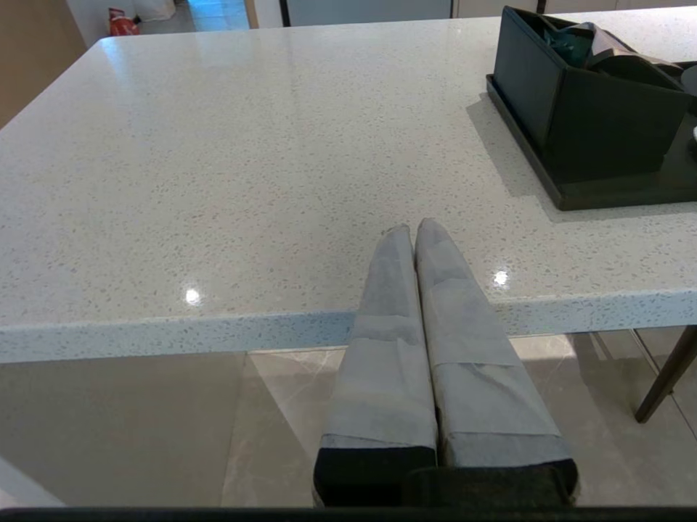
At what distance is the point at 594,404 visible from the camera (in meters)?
1.139

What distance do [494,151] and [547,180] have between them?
0.071 metres

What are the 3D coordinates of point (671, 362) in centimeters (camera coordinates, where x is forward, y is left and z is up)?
(97.6, -70.1, -22.0)

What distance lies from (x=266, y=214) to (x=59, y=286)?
15.7 centimetres

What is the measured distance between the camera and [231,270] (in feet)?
1.132

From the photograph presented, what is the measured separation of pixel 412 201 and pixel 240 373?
3.320 ft

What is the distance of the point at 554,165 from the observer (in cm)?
40.3

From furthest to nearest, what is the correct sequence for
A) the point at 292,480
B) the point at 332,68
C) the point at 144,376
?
the point at 292,480 → the point at 144,376 → the point at 332,68

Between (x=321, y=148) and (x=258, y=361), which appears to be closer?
(x=321, y=148)

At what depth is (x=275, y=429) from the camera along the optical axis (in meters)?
1.174

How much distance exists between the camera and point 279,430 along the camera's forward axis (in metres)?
1.173

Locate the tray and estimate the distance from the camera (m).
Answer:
(630,196), 0.358 m

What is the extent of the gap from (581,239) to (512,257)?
5.8 centimetres

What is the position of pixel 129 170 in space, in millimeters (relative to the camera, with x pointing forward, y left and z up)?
(449, 205, 85)

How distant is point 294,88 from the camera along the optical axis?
55.2 cm

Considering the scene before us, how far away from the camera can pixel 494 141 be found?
1.460 ft

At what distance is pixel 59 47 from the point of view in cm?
229.1

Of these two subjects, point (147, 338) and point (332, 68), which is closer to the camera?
point (147, 338)
